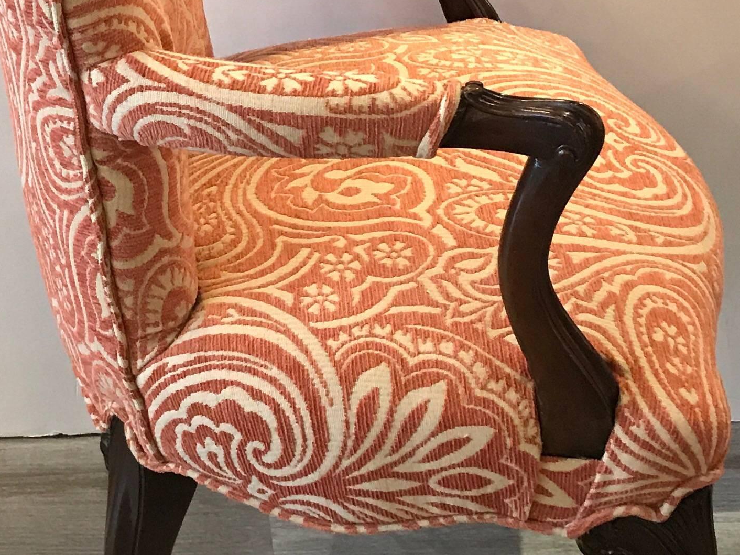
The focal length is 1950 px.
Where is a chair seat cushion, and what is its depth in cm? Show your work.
Location: (420, 315)
Edge pixels: (139, 373), (720, 272)
Span in the image = sqrt((720 - 139)^2 + (373 - 272)^2) = 590 px
Real span ≈ 45.7 cm
Depth = focal length * real span / span in the image = 1950 * 45.7 / 590 = 151.0 cm
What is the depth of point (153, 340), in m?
1.51
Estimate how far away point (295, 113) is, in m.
1.39
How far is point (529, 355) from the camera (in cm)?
145.3
